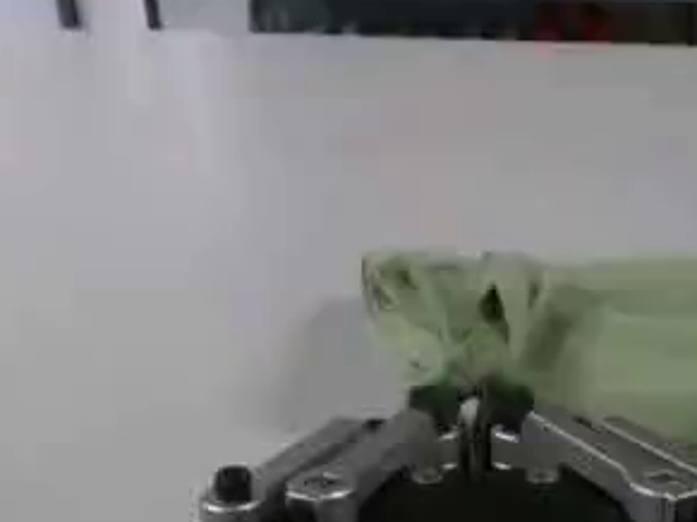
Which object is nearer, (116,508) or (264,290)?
(116,508)

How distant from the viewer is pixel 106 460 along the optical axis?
0.770ft

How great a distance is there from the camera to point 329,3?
1524 mm

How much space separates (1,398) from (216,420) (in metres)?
0.07

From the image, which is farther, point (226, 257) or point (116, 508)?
point (226, 257)

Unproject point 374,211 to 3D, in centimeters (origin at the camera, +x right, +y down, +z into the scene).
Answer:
(1.3, -2.3, 36.0)

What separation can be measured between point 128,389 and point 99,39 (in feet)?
1.57

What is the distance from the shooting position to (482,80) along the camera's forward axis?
514mm

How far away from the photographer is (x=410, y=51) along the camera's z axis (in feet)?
1.92

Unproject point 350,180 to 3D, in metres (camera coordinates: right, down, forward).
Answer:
(0.002, -0.040, 0.391)

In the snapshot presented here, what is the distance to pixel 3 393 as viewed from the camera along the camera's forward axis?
0.26 meters

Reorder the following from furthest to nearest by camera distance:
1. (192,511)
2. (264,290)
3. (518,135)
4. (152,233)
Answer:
(518,135), (152,233), (264,290), (192,511)

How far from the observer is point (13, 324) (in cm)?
29.9

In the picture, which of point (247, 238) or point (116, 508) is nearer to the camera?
point (116, 508)

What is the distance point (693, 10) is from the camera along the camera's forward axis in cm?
132.2

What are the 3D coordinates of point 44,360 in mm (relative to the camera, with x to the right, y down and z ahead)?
(-101, 33, 279)

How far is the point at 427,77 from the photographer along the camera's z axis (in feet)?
1.73

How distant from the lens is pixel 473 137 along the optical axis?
432 mm

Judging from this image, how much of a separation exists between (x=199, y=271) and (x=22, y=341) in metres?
0.07

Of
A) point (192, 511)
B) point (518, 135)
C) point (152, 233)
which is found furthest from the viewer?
point (518, 135)

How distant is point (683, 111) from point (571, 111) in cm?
6.6

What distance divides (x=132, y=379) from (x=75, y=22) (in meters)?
2.08

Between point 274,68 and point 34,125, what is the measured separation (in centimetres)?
16.7
